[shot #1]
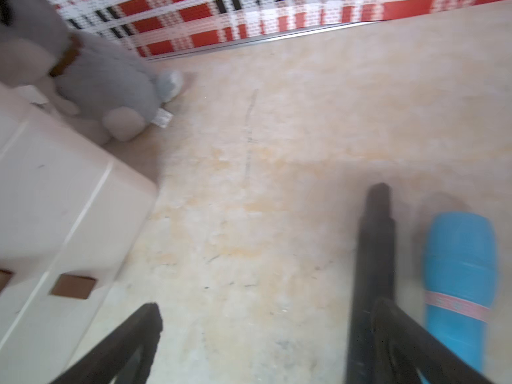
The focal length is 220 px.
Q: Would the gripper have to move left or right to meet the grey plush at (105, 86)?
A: left
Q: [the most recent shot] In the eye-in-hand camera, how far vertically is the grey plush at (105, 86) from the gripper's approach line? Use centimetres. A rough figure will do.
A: 8 up
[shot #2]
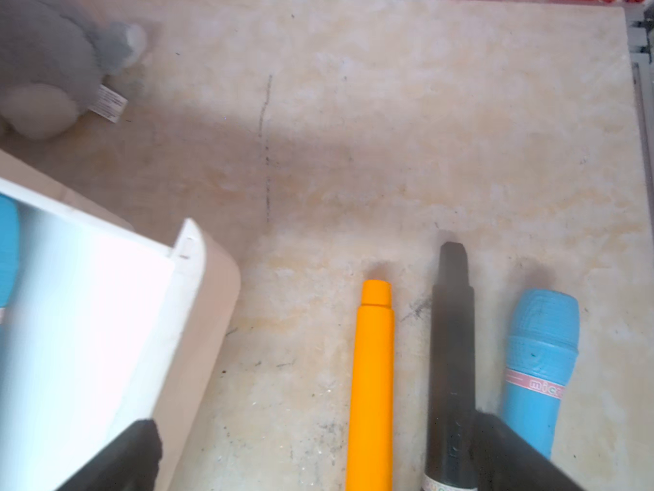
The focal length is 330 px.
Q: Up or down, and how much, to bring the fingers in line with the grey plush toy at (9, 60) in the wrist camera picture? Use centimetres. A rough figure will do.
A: 11 up
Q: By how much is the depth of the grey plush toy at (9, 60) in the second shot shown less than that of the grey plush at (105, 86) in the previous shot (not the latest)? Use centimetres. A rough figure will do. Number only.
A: 5
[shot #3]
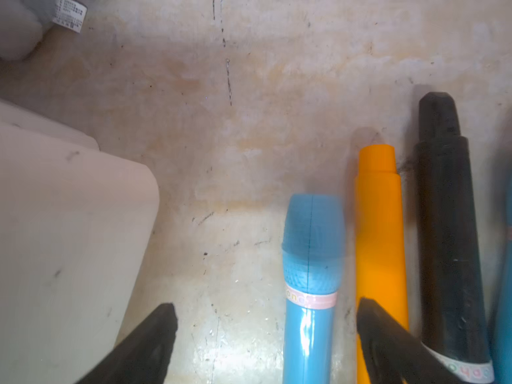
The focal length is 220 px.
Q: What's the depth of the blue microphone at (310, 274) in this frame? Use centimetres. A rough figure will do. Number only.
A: 15
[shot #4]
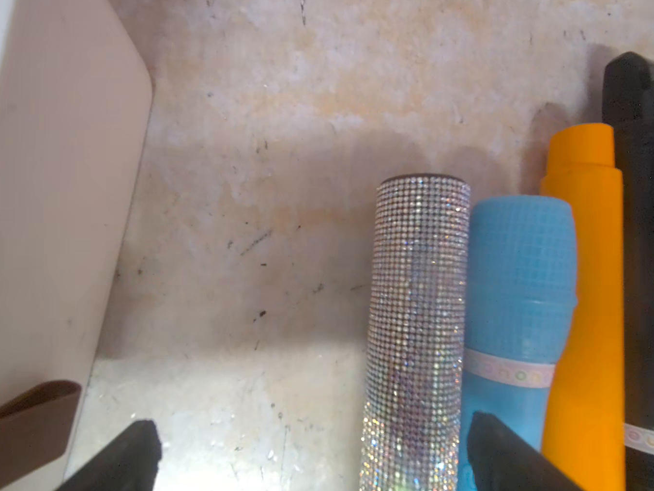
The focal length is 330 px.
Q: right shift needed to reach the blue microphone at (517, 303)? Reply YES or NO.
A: YES
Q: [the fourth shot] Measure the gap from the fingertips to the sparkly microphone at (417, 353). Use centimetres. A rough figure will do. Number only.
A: 5
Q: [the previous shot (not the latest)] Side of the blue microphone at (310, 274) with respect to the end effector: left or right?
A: right
